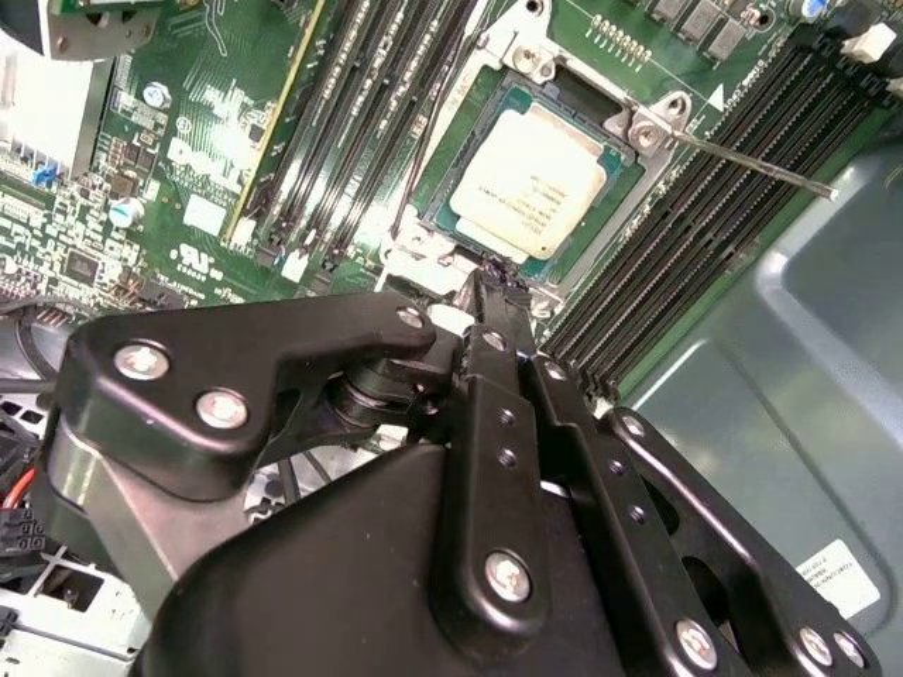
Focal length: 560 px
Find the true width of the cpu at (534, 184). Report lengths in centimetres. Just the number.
4.3
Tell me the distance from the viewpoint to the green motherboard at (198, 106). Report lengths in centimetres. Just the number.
18.4
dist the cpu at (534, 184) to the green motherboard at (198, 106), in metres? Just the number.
0.115
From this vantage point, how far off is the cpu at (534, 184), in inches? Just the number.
7.4
